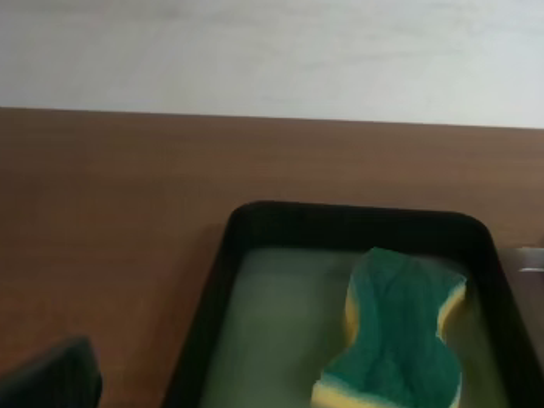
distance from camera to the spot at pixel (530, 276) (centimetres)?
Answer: Somewhere near 36.0 centimetres.
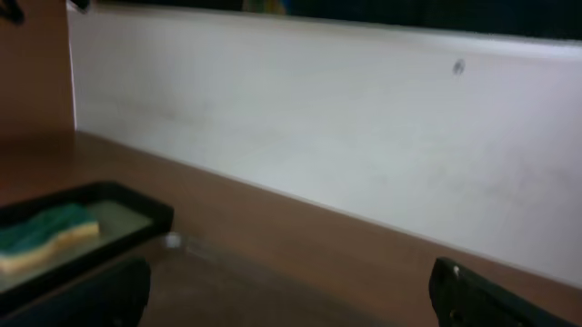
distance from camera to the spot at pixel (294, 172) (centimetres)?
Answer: Somewhere near 69.6 centimetres.
